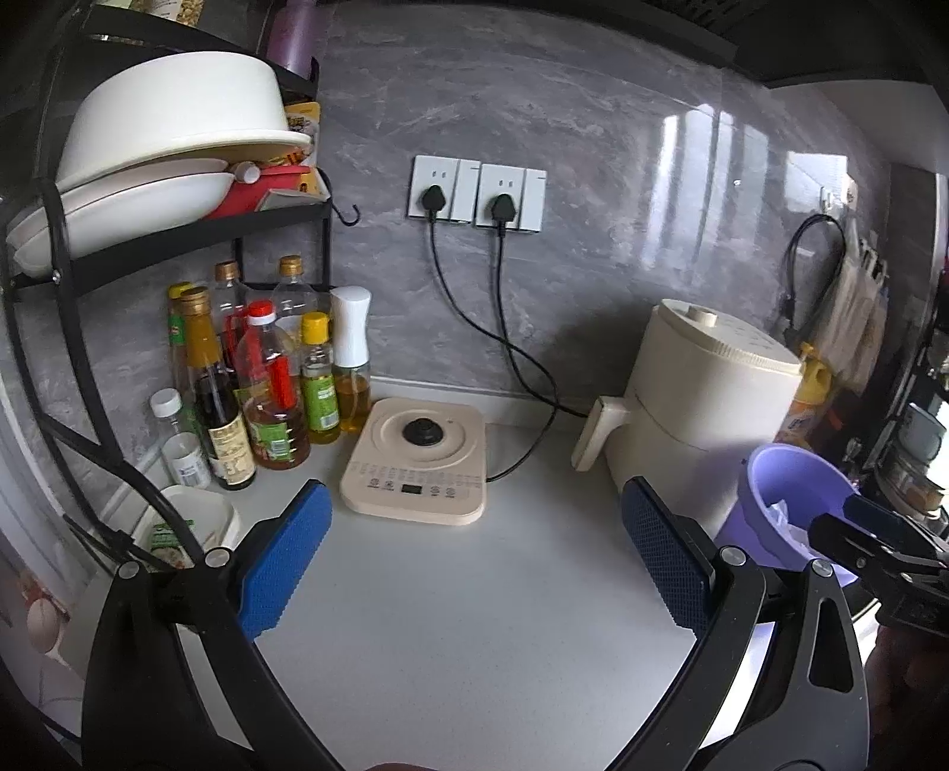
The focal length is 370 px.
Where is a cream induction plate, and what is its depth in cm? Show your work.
Pixel: (418, 459)
Opposite edges: (352, 453), (486, 469)
Size in pixels = sqrt((486 - 352)^2 + (469 - 453)^2) = 135 px
Real size: about 17.1 cm
Depth = focal length * real size / size in pixels = 370 * 17.1 / 135 = 46.9 cm
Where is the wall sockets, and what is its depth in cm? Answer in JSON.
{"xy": [477, 193], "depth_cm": 43.3}
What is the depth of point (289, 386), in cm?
39.2
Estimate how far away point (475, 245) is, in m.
0.471
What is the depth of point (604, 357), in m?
0.548
